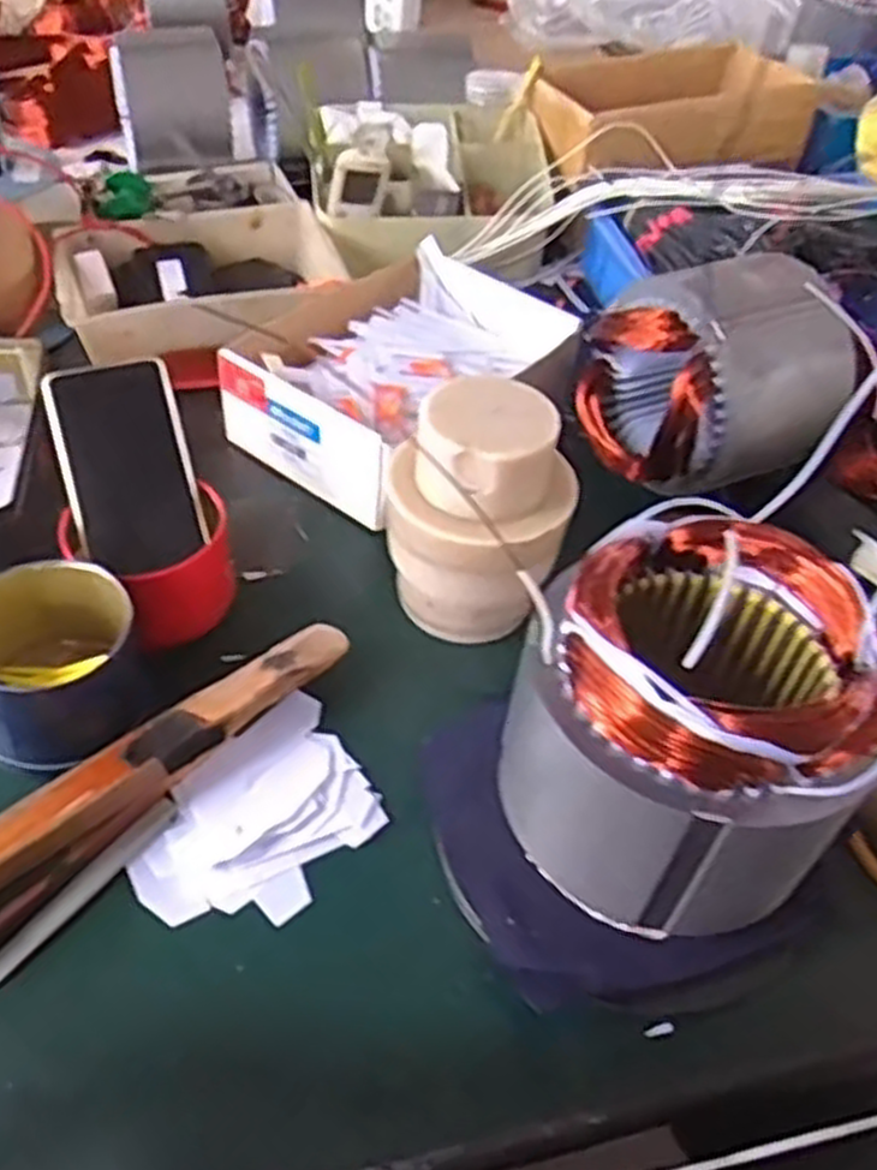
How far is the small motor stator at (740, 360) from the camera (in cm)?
67.4
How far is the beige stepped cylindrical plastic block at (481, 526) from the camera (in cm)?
57.4
